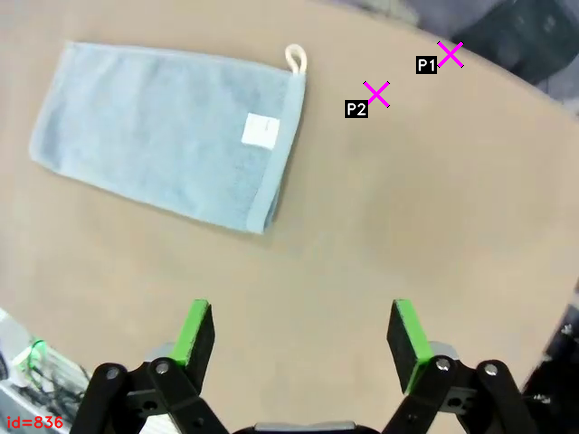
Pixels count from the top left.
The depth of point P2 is 31.5 cm.
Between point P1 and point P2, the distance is 10.2 cm.
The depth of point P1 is 29.8 cm.
